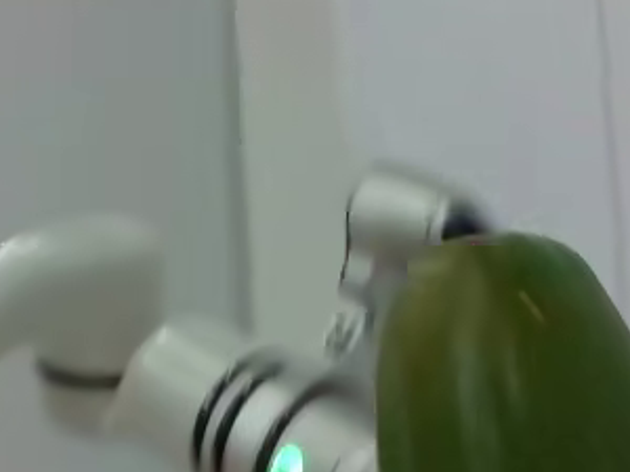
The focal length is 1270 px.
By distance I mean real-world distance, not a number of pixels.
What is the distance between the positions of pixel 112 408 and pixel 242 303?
3.106ft

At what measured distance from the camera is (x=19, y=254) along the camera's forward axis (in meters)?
0.479

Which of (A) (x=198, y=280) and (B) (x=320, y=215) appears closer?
(B) (x=320, y=215)

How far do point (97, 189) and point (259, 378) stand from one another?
102.5cm

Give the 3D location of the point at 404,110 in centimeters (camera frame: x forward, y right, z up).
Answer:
(97.0, 6.7, 9.5)

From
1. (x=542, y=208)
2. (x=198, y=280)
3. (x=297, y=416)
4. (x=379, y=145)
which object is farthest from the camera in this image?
(x=198, y=280)

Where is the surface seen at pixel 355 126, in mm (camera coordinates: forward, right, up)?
(1060, 34, 90)

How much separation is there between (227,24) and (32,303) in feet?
3.302

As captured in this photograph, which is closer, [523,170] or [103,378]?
[103,378]

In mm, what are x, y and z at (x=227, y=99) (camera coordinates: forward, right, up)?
(1454, -99, 155)

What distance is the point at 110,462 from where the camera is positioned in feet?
4.474

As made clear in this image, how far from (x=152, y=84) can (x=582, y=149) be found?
78.1 cm

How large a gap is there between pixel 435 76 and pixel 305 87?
10.40 inches

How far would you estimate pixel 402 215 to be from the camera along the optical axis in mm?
412

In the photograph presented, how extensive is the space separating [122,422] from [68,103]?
3.250ft

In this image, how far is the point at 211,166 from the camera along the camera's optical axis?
1.446 meters

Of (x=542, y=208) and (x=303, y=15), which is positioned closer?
(x=542, y=208)

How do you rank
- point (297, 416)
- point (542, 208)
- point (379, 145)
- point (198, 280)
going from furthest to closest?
1. point (198, 280)
2. point (379, 145)
3. point (542, 208)
4. point (297, 416)

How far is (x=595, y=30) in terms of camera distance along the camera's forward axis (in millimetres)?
730

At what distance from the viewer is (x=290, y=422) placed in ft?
1.291

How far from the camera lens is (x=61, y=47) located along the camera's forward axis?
1424mm

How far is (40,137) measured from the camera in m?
1.407

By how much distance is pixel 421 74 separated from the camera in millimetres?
943
